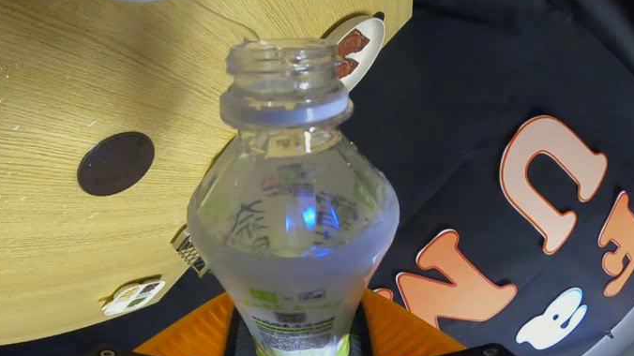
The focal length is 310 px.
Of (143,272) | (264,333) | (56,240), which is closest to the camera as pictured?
(264,333)

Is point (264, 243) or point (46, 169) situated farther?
point (46, 169)

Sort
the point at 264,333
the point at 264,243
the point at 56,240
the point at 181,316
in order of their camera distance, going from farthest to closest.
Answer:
the point at 181,316 > the point at 56,240 > the point at 264,333 > the point at 264,243

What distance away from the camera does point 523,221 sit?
0.59m

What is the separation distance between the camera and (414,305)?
0.62 meters

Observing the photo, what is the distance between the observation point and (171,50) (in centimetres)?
25.7

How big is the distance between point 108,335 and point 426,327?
1.22 meters

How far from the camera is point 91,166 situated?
275mm

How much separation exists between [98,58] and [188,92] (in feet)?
0.45

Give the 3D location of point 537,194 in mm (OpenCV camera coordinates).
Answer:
(519, 53, 586)

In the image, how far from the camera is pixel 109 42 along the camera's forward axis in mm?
192

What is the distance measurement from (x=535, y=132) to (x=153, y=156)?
778 mm

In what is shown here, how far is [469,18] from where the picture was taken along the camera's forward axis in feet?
2.08

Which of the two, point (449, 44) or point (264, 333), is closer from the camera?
point (264, 333)

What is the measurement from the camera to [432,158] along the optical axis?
64.3 centimetres

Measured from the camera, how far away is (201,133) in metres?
0.41

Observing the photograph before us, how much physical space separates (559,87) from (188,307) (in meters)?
1.22

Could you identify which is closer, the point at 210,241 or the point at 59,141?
the point at 210,241

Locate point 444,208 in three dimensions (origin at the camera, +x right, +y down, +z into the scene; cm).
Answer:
(27.7, 7.9, 63.0)

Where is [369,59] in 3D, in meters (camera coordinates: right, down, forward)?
(0.112, -0.284, 0.597)

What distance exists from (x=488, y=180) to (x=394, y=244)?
0.878 ft

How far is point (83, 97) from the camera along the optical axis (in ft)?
0.70

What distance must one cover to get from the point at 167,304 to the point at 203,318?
857 mm
